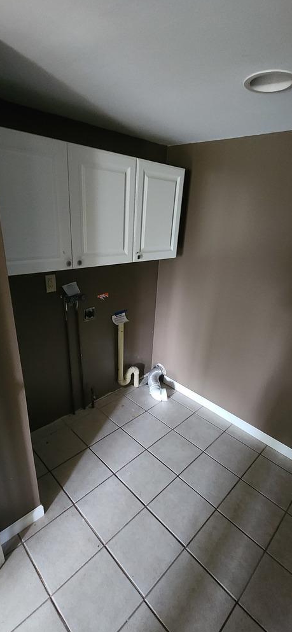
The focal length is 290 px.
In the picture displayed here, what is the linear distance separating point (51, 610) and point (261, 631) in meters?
0.89

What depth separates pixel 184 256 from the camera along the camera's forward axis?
7.85ft

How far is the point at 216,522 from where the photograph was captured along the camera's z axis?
5.21 ft

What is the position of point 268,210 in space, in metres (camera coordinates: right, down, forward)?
(0.76, -0.65, 1.84)

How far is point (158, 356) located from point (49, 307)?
1.30 meters

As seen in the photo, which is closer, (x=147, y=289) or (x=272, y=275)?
(x=272, y=275)

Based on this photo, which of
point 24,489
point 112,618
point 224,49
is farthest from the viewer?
point 24,489

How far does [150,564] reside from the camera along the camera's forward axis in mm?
1376

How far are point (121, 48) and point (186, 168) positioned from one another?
1.35 meters

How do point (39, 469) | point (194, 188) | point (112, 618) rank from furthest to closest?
point (194, 188)
point (39, 469)
point (112, 618)

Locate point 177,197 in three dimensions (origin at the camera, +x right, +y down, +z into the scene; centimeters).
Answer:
(22, -85, 213)

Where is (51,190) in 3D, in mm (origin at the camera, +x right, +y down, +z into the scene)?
(-472, -621, 1462)

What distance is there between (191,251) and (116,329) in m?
0.88

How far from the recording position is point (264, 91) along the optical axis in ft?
3.83

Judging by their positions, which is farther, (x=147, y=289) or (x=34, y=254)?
(x=147, y=289)

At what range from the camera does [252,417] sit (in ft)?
7.29

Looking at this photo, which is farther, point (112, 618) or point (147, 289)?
point (147, 289)

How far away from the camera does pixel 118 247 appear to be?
190 centimetres

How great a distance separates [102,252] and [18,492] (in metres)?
1.38

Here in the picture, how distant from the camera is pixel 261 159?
181cm

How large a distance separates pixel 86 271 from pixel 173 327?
99 cm

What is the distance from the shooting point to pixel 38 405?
6.80 ft

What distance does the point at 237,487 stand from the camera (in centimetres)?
180
